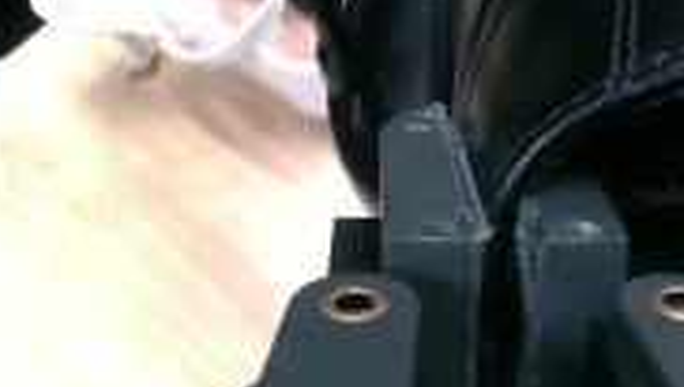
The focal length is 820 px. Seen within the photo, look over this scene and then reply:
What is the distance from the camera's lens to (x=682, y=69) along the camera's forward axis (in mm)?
80

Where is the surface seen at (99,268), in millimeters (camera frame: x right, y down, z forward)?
(-108, 33, 382)

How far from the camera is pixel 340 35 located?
0.232 meters

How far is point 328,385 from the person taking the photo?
0.064m

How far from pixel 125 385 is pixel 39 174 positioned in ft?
0.444

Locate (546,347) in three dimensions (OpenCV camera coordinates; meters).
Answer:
(0.020, 0.015, 0.080)

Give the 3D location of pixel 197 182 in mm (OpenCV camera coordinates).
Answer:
(-67, -6, 392)

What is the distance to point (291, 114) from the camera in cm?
39.8

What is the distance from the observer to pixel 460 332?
0.082 meters

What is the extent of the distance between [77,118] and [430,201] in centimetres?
38.7

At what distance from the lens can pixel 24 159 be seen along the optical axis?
43.5 centimetres

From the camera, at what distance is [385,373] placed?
65 mm

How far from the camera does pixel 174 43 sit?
1.229 feet

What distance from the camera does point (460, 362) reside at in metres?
0.083

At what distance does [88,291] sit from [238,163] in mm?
87

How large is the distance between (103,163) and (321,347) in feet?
1.209
